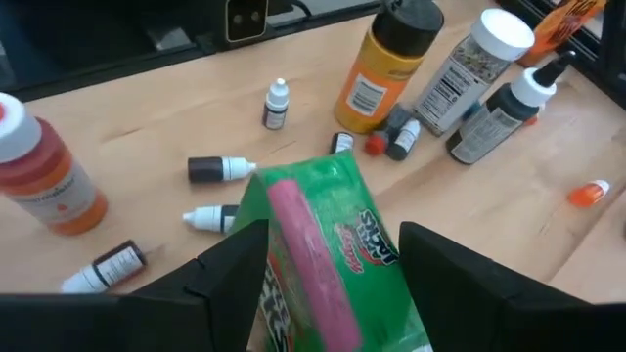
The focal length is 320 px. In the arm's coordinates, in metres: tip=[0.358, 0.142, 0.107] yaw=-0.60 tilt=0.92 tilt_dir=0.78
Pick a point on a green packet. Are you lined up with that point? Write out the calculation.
Green packet: pixel (328, 248)
Going straight down, the gripper lands at: (341, 231)
Gap right in the image ≈ -0.007 m
Gap up in the image ≈ -0.008 m
Image right, in the arm's axes = (cos(yaw), sin(yaw)) = (cos(-0.60), sin(-0.60)) = (0.825, -0.565)
Image up, in the arm's axes = (-sin(yaw), cos(yaw)) = (0.565, 0.825)
Move = gap right · image right + gap up · image up = -0.007 · (0.825, -0.565) + (-0.008) · (0.565, 0.825) = (-0.010, -0.003) m
New position = tip + move = (0.358, 0.142) + (-0.010, -0.003) = (0.348, 0.139) m
Length of the move = √((-0.010)² + (-0.003)²) = 0.010 m
Lined up (within 0.02 m)? 0.010 < 0.02, so yes
